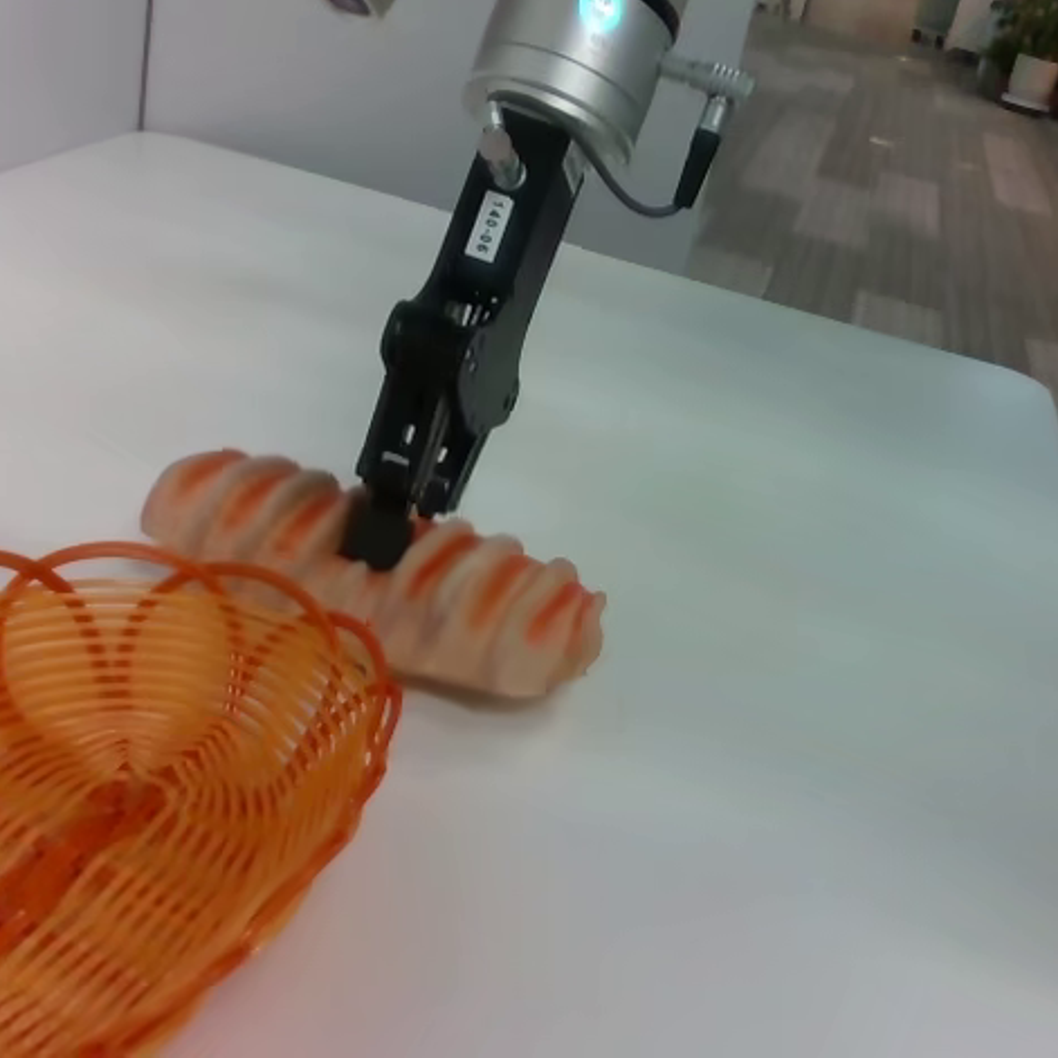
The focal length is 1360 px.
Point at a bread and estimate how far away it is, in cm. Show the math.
Location: (488, 618)
Opposite edges: (148, 493), (595, 657)
Size in pixels = sqrt((595 - 148)^2 + (657 - 493)^2) = 476 px
Real size ≈ 14.4 cm
Depth = focal length * real size / size in pixels = 1360 * 14.4 / 476 = 41.1 cm
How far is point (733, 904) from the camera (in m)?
0.35
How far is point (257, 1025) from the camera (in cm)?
28.5
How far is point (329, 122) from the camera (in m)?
0.85
